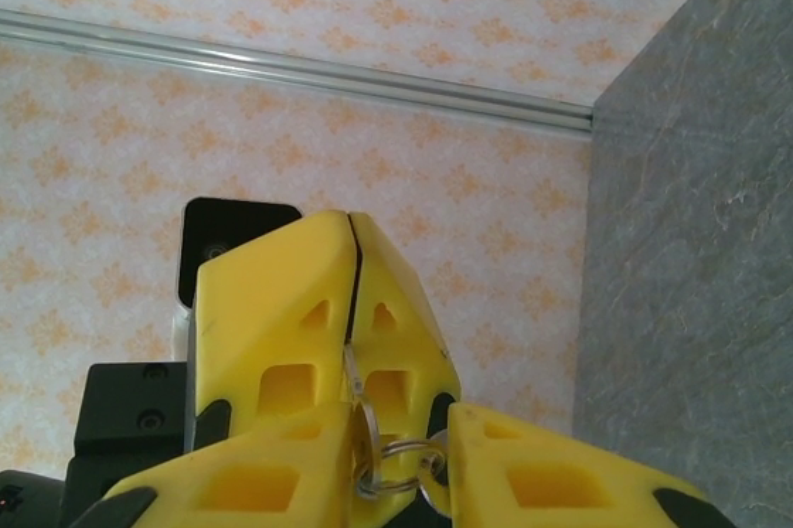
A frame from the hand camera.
(1) Determine whether the thin silver metal key at [366, 429] is within 0.02 m of the end-effector fingertips.
Solution: yes
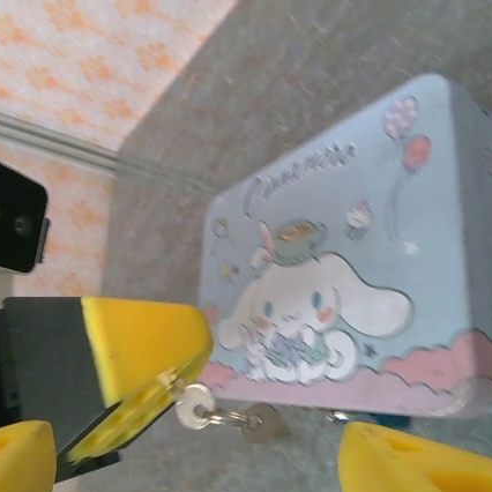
(2) Determine whether the small silver key is within 0.1 m of the end-effector fingertips.
Solution: yes
